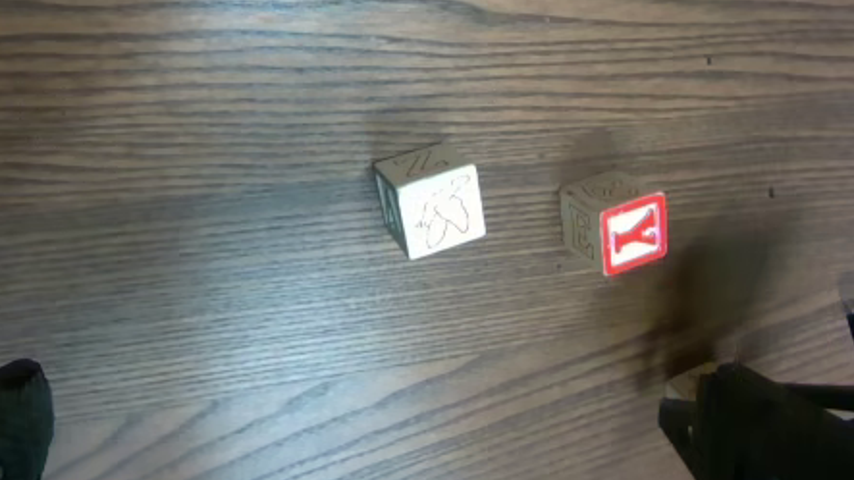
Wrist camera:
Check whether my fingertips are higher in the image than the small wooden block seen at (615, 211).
No.
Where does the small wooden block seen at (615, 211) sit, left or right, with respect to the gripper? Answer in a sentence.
To center on the small wooden block seen at (615, 211), the arm must translate right.
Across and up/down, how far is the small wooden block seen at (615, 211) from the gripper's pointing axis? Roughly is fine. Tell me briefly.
Move 10 cm to the right and 5 cm down.
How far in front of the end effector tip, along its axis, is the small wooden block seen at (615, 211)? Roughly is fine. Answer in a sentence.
Only counting the approach direction, the small wooden block seen at (615, 211) is forward of the fingertip plane by 14 cm.
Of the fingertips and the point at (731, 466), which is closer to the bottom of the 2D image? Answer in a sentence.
The point at (731, 466) is closer to the bottom edge than the fingertips.
